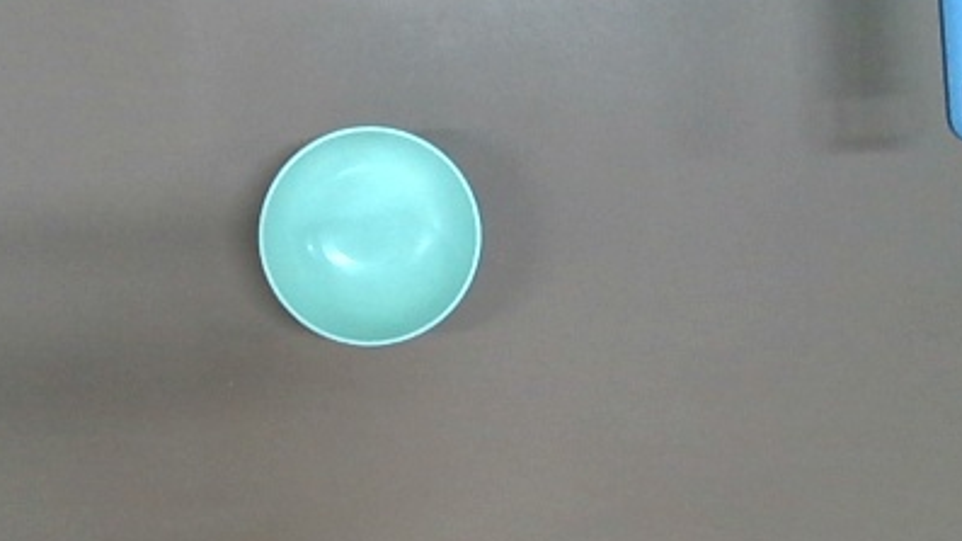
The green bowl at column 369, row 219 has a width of fourteen centimetres.
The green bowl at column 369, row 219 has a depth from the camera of sixty centimetres.
